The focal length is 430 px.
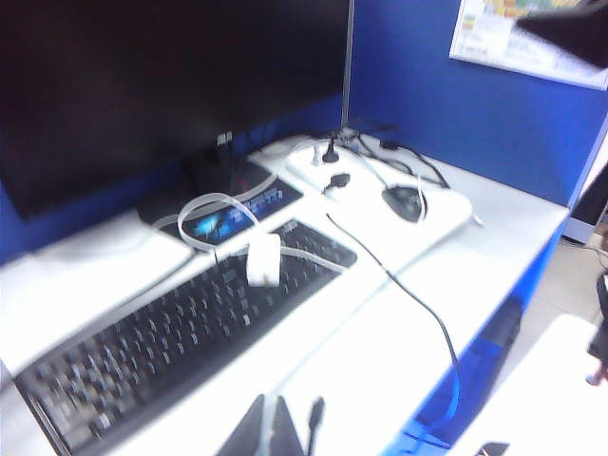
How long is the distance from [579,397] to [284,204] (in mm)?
534

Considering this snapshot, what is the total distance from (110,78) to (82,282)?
0.302 metres

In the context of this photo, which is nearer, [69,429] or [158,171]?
[69,429]

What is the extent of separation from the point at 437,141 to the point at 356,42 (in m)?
0.319

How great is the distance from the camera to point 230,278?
61.8 cm

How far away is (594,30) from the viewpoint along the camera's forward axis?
1.282 feet

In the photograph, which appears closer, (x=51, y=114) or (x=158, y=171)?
(x=51, y=114)

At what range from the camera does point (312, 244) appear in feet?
2.259

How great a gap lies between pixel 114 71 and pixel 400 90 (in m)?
0.702

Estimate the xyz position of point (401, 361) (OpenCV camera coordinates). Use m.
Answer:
(0.122, 0.181, 0.591)

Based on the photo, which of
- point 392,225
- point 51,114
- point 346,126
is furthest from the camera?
point 346,126

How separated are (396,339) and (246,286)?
0.228 meters

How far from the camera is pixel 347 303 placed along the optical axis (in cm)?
61.4

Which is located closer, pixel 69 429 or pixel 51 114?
pixel 69 429

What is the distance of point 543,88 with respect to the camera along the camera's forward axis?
0.828m

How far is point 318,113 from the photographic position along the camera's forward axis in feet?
3.636

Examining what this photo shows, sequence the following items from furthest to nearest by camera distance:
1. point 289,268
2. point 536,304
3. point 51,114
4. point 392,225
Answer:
point 536,304, point 392,225, point 289,268, point 51,114

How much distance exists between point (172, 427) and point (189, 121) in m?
0.413

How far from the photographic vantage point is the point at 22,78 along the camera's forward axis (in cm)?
45.7

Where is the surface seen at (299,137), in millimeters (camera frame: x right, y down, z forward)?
(-30, -224, 1051)

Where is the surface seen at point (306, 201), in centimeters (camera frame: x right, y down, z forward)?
(-1.1, -5.2, 81.7)

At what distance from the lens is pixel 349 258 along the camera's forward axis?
2.182 feet

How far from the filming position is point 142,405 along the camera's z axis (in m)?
0.462
